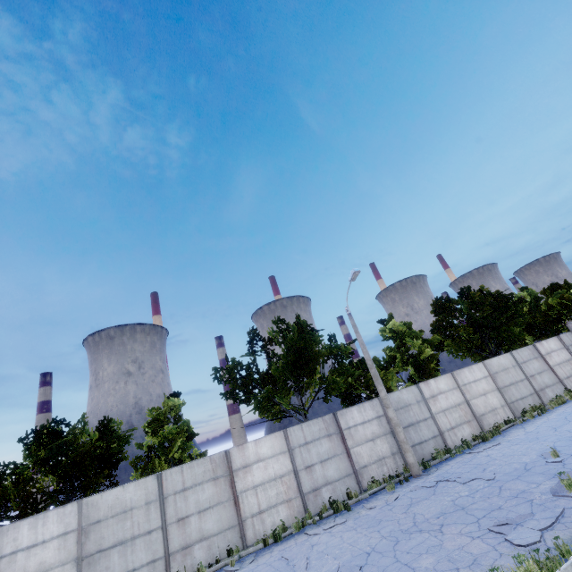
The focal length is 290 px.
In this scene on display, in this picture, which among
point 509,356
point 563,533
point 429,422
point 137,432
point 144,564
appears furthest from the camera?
point 137,432

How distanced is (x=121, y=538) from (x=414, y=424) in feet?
48.0

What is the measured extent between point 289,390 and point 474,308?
60.1 ft

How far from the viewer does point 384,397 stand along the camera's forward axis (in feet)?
49.2

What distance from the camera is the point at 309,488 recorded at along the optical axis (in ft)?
44.0

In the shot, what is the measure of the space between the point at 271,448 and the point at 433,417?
9.62 m

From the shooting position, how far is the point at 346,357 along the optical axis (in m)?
19.1

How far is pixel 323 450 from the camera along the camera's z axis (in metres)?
14.3

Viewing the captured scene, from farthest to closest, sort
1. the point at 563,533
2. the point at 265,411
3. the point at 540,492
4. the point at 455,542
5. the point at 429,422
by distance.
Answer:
1. the point at 265,411
2. the point at 429,422
3. the point at 540,492
4. the point at 455,542
5. the point at 563,533

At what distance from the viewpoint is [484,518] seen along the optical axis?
810cm

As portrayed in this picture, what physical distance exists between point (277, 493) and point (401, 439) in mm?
6485

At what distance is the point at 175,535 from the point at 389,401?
36.4 ft

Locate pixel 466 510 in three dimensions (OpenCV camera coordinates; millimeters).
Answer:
(5616, 6975, 8875)

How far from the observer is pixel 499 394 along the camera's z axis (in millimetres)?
18484

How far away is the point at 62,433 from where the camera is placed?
15.8m

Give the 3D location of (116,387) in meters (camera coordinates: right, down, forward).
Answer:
(-46.49, 27.84, 78.50)

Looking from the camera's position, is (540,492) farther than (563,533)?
Yes

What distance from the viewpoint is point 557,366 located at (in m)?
20.9

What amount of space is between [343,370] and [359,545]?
33.9ft

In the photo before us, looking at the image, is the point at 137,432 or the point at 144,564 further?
the point at 137,432

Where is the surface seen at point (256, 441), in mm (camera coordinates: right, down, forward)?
(-1444, 7519, 13789)

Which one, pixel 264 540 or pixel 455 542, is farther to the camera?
pixel 264 540

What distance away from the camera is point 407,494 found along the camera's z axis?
1175 cm
